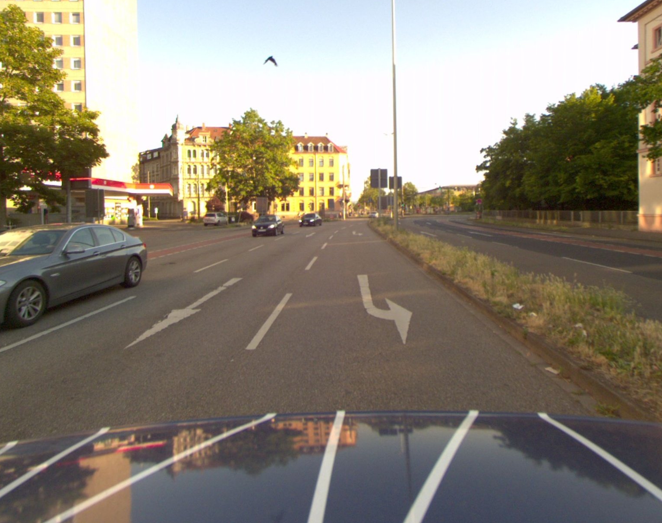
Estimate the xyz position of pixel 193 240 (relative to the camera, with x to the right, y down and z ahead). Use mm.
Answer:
(-8855, -1470, 25697)

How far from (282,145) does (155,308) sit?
50011 mm

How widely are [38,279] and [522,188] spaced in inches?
1494

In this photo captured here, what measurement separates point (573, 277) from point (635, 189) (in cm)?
2382

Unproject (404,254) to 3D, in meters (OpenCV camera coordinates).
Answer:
(2.57, -0.28, 13.65)

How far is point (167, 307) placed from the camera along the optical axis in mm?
7457

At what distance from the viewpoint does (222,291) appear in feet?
28.5

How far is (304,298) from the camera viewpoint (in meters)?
7.71

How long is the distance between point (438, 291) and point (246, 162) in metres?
49.1

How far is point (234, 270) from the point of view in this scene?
38.8 ft

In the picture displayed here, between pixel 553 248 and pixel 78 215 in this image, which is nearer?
pixel 553 248

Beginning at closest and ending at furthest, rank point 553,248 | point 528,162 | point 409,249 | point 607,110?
point 409,249, point 553,248, point 607,110, point 528,162

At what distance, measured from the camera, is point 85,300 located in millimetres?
7310

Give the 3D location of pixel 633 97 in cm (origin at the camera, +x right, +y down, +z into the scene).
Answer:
(1355, -734, 1642)

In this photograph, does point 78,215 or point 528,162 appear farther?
point 528,162

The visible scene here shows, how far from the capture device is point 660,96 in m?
14.9

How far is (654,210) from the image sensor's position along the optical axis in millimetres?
21401

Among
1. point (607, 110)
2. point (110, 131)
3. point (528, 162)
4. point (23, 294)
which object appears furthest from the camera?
point (110, 131)

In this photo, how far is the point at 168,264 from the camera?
13788 mm

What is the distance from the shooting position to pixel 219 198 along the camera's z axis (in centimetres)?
5429

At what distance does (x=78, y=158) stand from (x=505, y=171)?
1454 inches

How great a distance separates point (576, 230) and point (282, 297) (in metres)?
25.6

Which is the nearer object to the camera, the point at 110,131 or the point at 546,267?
the point at 546,267
